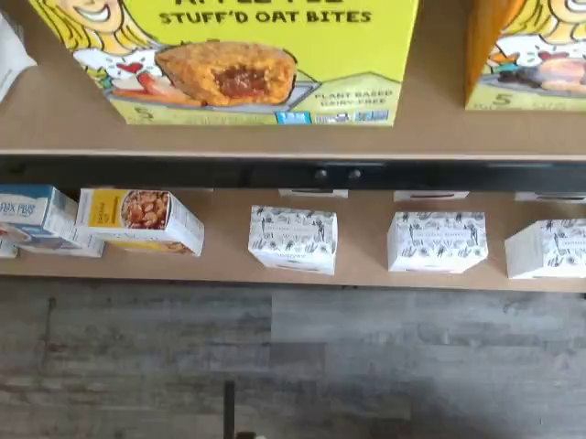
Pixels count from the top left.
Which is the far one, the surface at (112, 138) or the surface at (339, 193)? Comparing the surface at (112, 138) with the surface at (339, 193), the object at greater depth is the surface at (339, 193).
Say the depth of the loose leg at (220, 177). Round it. I can't answer that: there isn't a loose leg in the photo.
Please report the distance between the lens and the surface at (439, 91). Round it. Seen from the camera, the surface at (439, 91) lies at a depth of 31 cm.
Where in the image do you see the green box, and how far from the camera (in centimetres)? (248, 64), 26 cm
